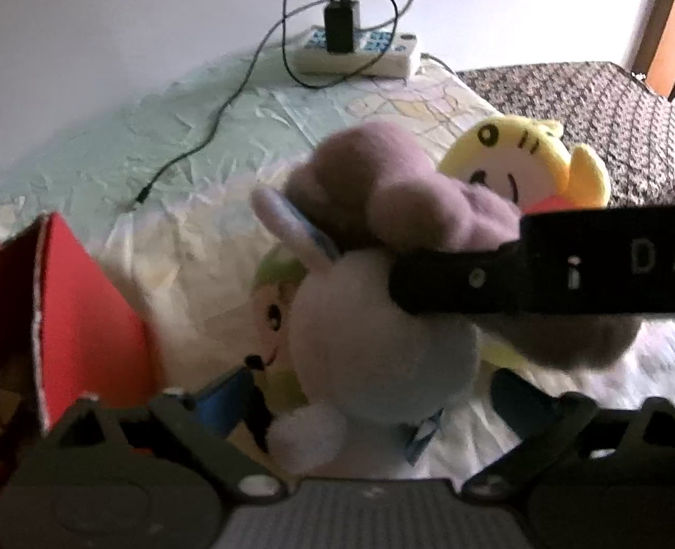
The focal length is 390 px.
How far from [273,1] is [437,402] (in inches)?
23.10

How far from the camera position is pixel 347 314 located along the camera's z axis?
0.126 meters

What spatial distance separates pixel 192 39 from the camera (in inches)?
18.66

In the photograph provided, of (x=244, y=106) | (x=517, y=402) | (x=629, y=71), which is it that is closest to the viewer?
(x=517, y=402)

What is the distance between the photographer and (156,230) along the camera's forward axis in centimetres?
33.2

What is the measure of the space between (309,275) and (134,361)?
157mm

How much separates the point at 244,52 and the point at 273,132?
0.242 m

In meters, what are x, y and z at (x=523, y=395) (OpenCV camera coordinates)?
(0.057, 0.038, 0.108)

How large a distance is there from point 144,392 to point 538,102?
781 mm

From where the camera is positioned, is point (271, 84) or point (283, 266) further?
point (271, 84)

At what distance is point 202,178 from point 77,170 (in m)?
0.209

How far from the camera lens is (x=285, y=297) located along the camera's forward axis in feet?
0.617

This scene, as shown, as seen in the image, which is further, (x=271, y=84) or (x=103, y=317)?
(x=271, y=84)

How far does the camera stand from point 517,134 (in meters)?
0.227

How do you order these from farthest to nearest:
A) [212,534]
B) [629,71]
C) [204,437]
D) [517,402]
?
[629,71] > [517,402] > [204,437] > [212,534]

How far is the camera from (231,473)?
0.064 m

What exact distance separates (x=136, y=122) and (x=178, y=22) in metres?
0.160

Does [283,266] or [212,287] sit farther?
[212,287]

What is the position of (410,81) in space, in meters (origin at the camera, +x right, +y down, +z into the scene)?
(0.088, -0.246, 0.450)

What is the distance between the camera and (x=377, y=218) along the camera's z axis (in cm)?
13.0

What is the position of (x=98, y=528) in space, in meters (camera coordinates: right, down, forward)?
(-0.039, 0.039, 0.043)

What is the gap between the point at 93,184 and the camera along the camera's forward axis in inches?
15.24

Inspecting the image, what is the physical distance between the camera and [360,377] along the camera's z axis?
122 millimetres
